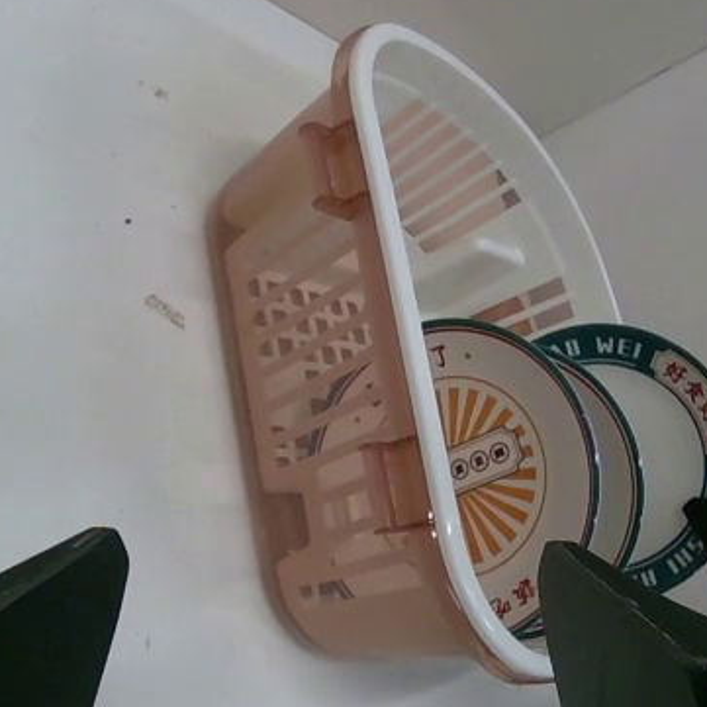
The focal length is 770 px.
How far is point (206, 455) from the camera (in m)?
0.482
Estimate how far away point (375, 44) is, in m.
0.436
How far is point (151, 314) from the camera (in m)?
0.477
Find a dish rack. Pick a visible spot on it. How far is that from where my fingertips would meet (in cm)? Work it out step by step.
Where the fingertips would meet: pixel (327, 549), depth: about 14.9 cm
Dish rack: pixel (412, 128), depth: about 56.3 cm
Ahead = object depth - fingertip depth = 56.3 - 14.9 = 41.4 cm
Right of the fingertips: about 4.6 cm
Down from the fingertips: about -26.3 cm
Total distance = sqrt(ahead^2 + right^2 + down^2) = sqrt(41.4^2 + 4.6^2 + (-26.3)^2) = 49.3 cm
